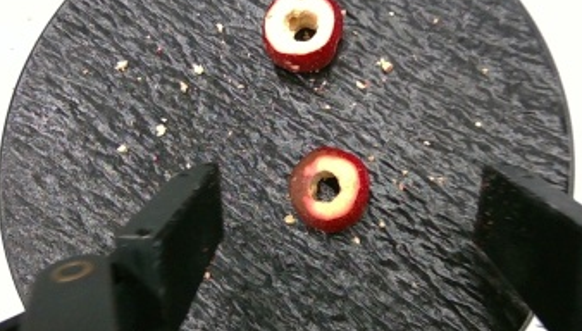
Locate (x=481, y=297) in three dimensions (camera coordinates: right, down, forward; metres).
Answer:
(0.063, 0.043, 0.119)

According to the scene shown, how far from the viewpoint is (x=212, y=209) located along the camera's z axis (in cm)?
9.8

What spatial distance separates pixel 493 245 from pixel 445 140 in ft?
0.172

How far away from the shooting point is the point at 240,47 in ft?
0.514

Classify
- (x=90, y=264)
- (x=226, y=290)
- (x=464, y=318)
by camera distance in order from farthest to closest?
(x=226, y=290), (x=464, y=318), (x=90, y=264)

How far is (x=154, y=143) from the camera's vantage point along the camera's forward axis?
15.6 cm

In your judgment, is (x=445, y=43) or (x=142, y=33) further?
(x=142, y=33)

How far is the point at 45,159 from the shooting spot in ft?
0.501

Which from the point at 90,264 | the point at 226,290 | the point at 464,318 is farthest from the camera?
the point at 226,290

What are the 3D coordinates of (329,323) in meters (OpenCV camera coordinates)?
(0.014, 0.055, 0.131)

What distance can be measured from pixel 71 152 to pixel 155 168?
0.111 ft

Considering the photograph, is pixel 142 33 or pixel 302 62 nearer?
pixel 302 62

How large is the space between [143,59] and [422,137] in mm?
118

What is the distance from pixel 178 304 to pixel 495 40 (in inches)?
5.28

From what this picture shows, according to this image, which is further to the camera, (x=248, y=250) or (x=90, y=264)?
(x=248, y=250)

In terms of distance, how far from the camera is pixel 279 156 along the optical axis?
0.487ft

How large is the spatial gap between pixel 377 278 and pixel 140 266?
3.46 inches

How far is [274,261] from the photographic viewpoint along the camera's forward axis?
14.1cm

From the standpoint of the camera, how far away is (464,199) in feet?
0.425

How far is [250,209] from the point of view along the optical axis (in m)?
0.146

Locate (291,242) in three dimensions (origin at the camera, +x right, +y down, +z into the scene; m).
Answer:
(0.001, 0.029, 0.141)

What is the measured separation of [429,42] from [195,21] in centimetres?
9.7

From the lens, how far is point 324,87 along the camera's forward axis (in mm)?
149
